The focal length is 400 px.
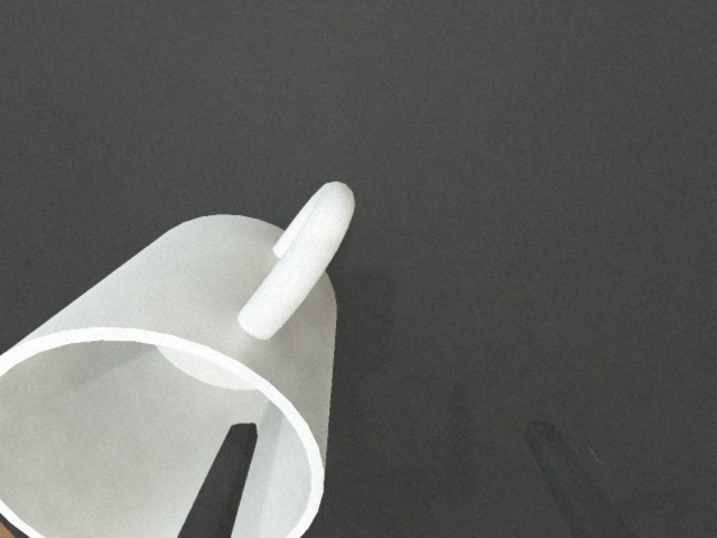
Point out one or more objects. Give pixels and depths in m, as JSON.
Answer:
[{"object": "mug", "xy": [173, 408], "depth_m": 0.163}]

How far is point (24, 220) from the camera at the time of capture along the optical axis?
0.510 ft

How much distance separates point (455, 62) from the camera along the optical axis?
0.14 m

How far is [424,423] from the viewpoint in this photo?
200 mm

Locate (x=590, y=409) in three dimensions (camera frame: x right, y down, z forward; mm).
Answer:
(115, 69, 197)

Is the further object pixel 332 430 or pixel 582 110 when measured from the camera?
pixel 332 430

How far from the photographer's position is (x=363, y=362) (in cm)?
18.4

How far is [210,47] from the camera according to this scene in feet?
0.43

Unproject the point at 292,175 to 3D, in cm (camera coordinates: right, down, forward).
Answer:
(-2.5, -3.5, 14.9)

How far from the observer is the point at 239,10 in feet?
0.42

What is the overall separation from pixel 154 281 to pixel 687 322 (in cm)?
21.3

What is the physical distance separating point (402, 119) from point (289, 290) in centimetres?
8.5

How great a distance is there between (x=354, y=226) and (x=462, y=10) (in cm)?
8.1

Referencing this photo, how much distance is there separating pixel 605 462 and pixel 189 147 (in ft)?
0.82

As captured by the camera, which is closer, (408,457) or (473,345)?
(473,345)

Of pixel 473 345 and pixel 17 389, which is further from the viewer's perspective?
pixel 473 345

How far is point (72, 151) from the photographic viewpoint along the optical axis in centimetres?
14.5

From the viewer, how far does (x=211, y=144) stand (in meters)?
0.14
